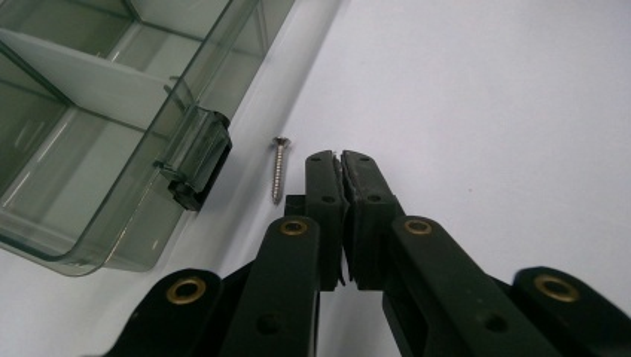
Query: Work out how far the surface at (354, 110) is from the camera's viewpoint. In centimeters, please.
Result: 13.1
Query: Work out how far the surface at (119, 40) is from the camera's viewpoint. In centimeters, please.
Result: 14.0
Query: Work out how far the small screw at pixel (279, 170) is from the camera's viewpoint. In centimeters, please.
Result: 11.9
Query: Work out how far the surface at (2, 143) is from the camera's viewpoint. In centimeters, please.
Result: 11.1
